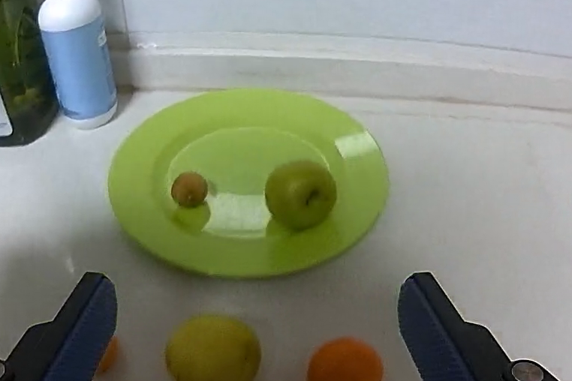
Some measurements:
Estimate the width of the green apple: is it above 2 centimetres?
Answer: Yes.
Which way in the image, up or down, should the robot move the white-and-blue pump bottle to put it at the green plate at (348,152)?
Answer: down
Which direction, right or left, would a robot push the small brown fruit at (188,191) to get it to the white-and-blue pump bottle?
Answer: left
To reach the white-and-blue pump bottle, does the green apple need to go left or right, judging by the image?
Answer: left
